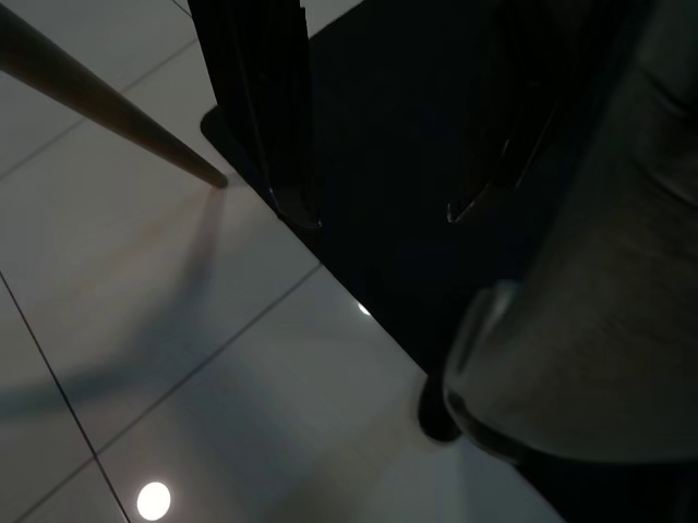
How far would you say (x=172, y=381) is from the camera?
1.865ft

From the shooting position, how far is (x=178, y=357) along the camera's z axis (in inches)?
22.73

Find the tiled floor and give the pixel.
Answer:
[132,328]

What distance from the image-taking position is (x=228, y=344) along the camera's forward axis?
1.899 ft

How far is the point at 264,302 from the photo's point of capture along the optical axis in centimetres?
59.3

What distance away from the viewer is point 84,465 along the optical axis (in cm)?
54.2

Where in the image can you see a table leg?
[98, 102]

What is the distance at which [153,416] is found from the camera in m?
0.559
